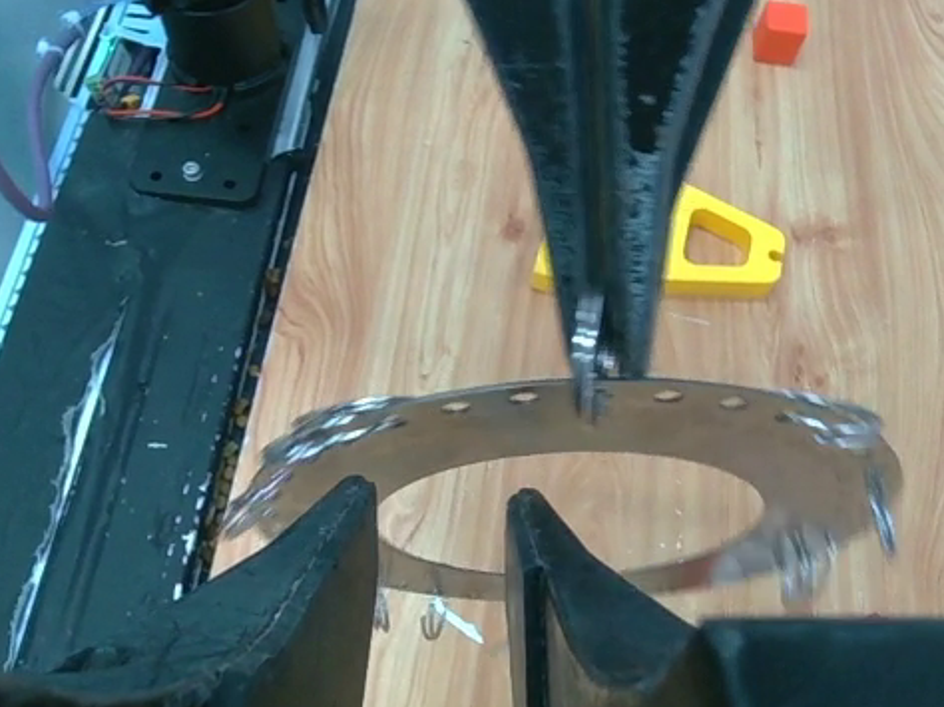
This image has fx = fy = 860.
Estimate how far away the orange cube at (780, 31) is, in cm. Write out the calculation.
Actual size ≈ 3.6 cm
Opposite edges: (780, 0), (780, 64)
Size in the image = 64 − 0 = 64 px
Depth = focal length × actual size / size in the image = 860 × 3.6 / 64 = 48.4 cm
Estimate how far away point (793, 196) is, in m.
0.483
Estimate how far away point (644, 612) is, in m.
0.086
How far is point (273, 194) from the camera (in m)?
0.466
